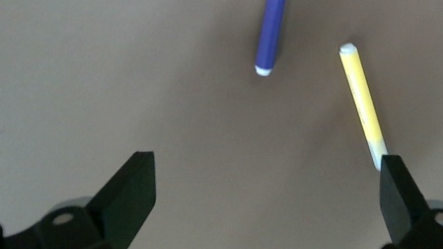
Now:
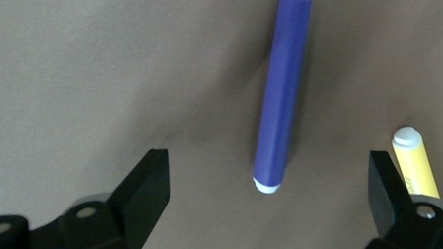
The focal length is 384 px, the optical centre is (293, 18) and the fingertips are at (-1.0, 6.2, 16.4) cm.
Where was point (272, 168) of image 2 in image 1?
[267, 58]
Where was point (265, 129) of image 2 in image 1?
[264, 36]
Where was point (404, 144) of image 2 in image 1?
[346, 51]
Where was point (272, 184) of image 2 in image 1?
[267, 68]
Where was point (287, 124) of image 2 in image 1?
[277, 33]
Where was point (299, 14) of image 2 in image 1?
out of view
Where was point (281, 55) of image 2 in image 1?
out of view
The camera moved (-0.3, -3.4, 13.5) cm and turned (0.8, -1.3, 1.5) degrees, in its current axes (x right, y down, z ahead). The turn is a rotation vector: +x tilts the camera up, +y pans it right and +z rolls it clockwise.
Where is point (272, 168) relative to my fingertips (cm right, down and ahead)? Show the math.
In image 1: (267, 58)
Lens distortion: small
Corrected for the turn = (267, 58) rotated by (-0.8, 1.3, -1.5) degrees = (277, 64)
Disparity in y = 64 − 168 = -104 px
Pixels from centre = 64 − 18 = 46 px
Depth = (focal length × move down − pixels from centre × move ahead) / disparity = (384 × (-3.4) − 46 × 13.5) / (-104) = (-1305.6 − 621) / (-104) = -1926.6 / (-104) = 18.5 cm
Right of the camera = (x − centre x) × depth / focal length = (272 − 293) × 18.5 / 384 = -1.0 cm
Down from the camera = (y − centre y) × depth / focal length = (168 − 18) × 18.5 / 384 = 7.2 cm
From the fingertips = (right, down, depth) − fingertips = (-1.0, 7.2, 18.5) − (-1.0, 6.2, 16.4) = (0.0, 1.0, 2.1) cm
Would the fingertips close on that exact spot? no
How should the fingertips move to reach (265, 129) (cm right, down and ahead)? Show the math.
In image 1: (264, 36)
Lens distortion: small
Corrected for the turn = (264, 36) rotated by (-0.8, 1.3, -1.5) degrees = (273, 42)
Disparity in y = 42 − 129 = -87 px
Pixels from centre = 42 − 18 = 24 px
Depth = (focal length × move down − pixels from centre × move ahead) / disparity = (384 × (-3.4) − 24 × 13.5) / (-87) = (-1305.6 − 324) / (-87) = -1629.6 / (-87) = 18.7 cm
Right of the camera = (x − centre x) × depth / focal length = (265 − 293) × 18.7 / 384 = -1.4 cm
Down from the camera = (y − centre y) × depth / focal length = (129 − 18) × 18.7 / 384 = 5.4 cm
From the fingertips = (right, down, depth) − fingertips = (-1.4, 5.4, 18.7) − (-1.0, 6.2, 16.4) = (-0.4, -0.8, 2.3) cm
Would the fingertips close on that exact spot? no
